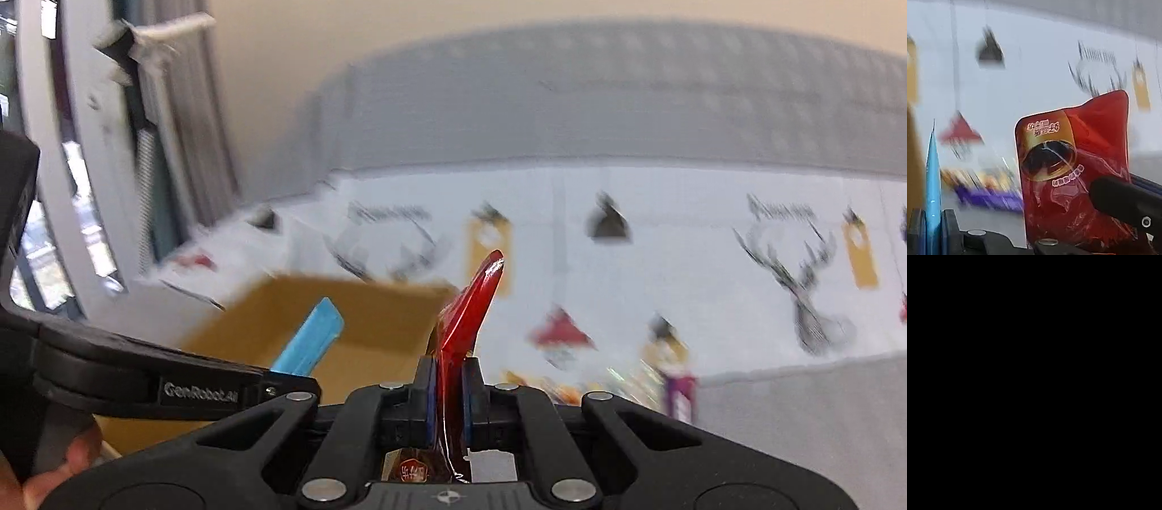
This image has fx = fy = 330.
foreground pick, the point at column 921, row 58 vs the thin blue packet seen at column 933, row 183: thin blue packet seen at column 933, row 183
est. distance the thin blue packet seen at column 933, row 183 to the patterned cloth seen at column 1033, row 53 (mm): 541
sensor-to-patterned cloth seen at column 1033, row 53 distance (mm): 652
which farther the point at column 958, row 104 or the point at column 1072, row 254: point at column 958, row 104
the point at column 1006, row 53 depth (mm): 614
